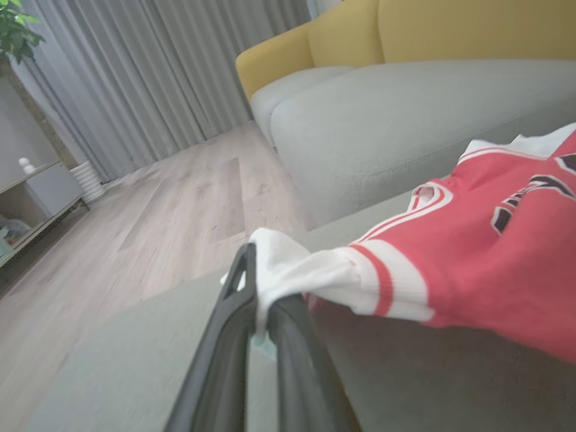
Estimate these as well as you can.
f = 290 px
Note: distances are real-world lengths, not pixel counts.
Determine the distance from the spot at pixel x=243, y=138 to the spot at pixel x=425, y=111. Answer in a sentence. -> The straight-line distance between the spot at pixel x=243, y=138 and the spot at pixel x=425, y=111 is 7.3 ft.
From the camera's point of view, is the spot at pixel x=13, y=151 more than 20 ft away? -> no
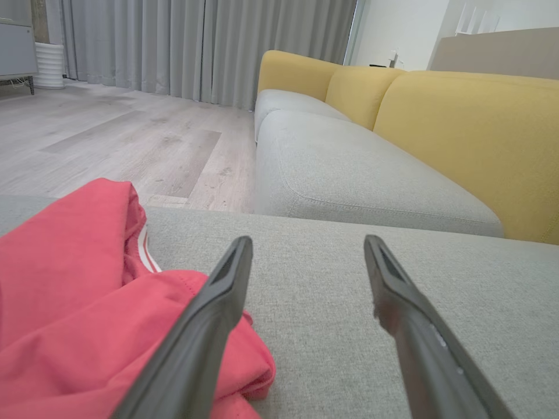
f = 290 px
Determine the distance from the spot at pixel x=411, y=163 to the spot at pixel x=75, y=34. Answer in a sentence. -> The straight-line distance between the spot at pixel x=411, y=163 and the spot at pixel x=75, y=34 is 12.0 ft.
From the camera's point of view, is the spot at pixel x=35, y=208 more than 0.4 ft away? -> yes
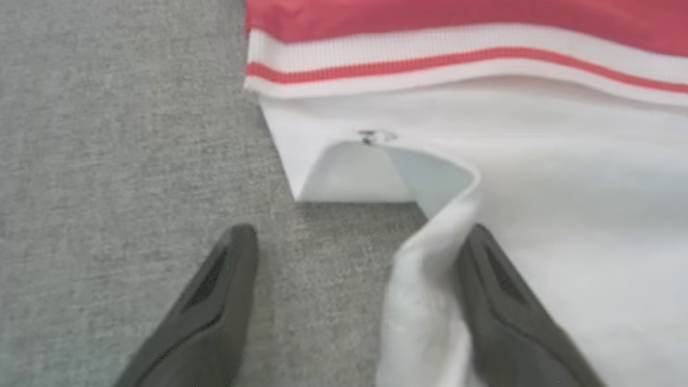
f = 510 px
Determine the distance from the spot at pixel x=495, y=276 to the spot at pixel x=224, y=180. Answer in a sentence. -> The straight-line distance between the spot at pixel x=495, y=276 and the spot at pixel x=224, y=180 is 0.2 ft.
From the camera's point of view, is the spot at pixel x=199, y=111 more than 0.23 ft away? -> yes
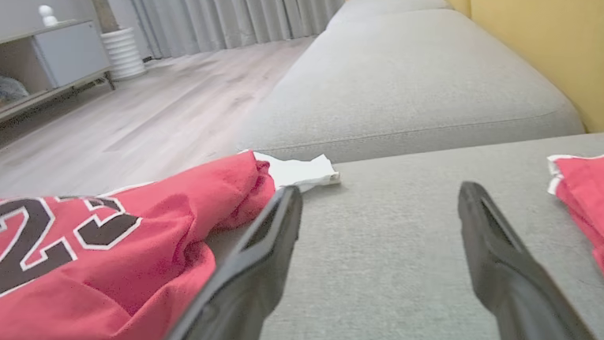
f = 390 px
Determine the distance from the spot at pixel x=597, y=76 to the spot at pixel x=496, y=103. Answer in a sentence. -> The straight-line distance between the spot at pixel x=597, y=76 and the spot at pixel x=496, y=103 is 0.5 ft.
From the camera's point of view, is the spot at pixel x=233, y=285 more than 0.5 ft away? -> no
